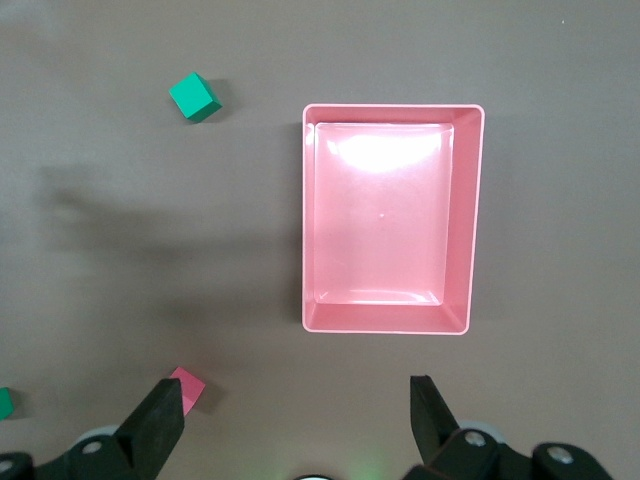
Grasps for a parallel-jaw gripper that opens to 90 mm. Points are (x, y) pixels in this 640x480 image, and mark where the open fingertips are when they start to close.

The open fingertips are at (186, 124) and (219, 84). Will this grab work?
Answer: Yes

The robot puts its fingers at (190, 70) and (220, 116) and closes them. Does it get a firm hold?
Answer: Yes

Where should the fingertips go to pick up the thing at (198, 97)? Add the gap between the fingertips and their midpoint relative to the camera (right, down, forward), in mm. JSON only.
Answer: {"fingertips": [[182, 73], [214, 124]], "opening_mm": 89, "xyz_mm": [-192, -221, 595]}

